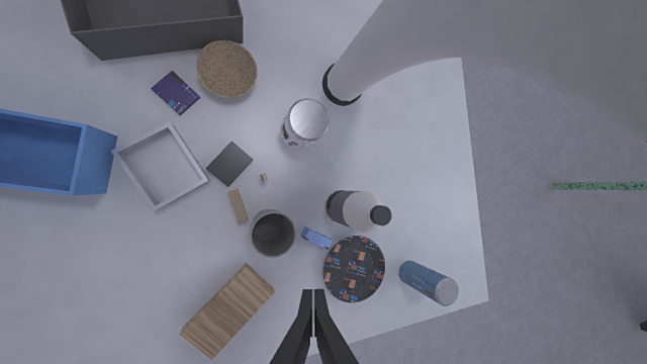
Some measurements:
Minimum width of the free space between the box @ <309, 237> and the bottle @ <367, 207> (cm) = 3.5cm
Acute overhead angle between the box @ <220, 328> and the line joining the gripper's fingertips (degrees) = 44 degrees
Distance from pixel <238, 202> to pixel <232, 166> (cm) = 7.2cm
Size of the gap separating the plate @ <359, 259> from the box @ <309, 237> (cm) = 1.4cm
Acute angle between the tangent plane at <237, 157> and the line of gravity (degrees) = 90 degrees
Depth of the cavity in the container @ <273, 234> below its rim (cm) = 10.7cm
